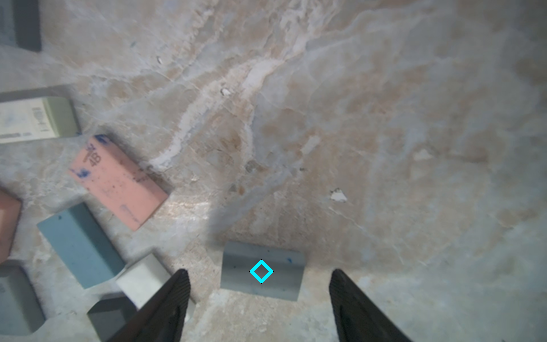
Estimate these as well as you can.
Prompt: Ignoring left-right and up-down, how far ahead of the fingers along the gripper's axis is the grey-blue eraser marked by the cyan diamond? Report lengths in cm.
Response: 0.8 cm

